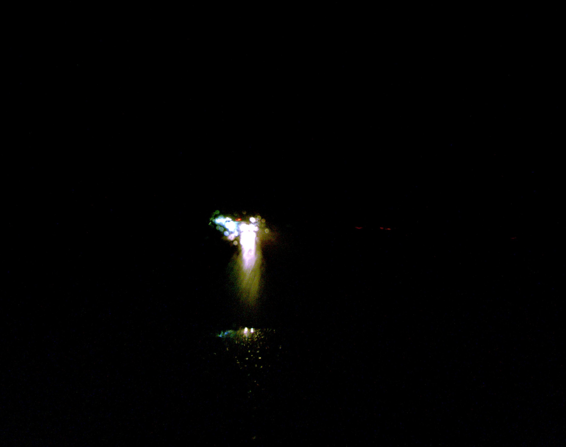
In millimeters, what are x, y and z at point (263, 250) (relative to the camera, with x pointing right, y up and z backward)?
(-1296, -1547, -12201)

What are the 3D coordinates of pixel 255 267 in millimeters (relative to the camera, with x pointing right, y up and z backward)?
(-1092, -1611, -7668)

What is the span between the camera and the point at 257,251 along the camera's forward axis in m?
12.0

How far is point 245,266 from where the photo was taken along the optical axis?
8020 mm

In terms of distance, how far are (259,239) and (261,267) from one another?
467 inches

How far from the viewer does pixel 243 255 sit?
10.6 metres

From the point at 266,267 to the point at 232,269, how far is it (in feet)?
4.32

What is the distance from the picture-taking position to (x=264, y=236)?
2337cm

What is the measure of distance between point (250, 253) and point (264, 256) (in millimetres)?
1473

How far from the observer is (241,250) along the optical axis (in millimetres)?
12804

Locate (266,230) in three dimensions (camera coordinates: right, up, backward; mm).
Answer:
(-3101, -830, -35052)

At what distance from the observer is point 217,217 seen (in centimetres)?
3185

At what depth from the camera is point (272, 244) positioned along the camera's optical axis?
1528cm

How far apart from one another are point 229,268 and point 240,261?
1.42 metres

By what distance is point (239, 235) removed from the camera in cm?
2513

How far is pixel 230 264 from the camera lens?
27.7 feet
